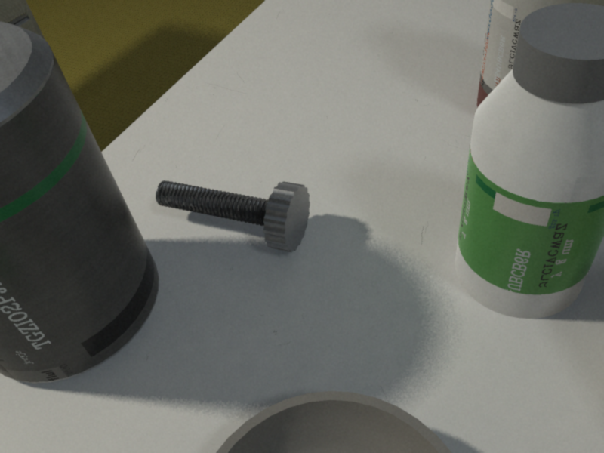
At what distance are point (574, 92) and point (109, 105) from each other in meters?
1.64

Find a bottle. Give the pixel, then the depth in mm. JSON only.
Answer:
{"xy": [537, 169], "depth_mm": 157}

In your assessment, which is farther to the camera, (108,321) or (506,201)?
(108,321)

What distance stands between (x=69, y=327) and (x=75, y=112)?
2.85 inches

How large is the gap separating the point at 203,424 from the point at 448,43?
0.26m

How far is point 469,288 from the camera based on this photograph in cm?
21.3

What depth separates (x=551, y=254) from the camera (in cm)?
17.9

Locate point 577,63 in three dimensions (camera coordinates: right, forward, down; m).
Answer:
(0.069, 0.140, -0.041)

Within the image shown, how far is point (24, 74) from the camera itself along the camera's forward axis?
5.93 inches

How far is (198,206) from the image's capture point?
24.5cm

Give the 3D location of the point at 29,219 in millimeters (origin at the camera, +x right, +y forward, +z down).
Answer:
(-78, 159, -2)

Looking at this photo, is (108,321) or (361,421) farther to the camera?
(108,321)

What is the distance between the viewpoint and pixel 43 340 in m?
0.19

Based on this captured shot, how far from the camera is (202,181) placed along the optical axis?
28.0 centimetres

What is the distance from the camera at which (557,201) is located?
0.16 meters

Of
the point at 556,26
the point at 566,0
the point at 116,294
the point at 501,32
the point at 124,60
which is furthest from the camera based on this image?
the point at 124,60

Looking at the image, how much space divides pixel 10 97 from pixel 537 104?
141 mm

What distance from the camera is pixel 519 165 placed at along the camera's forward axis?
16.0 centimetres
